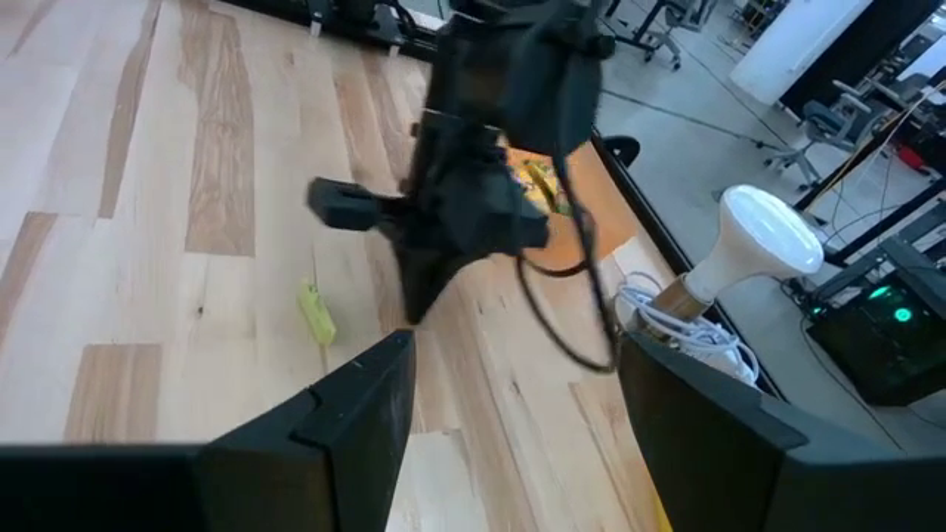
If you want to line up with the block @ column 315, row 314, is it a left or a right move?
Answer: The answer is left.
how far ahead along the gripper direction is the block @ column 315, row 314
Roughly is fine.
Answer: About 217 mm.
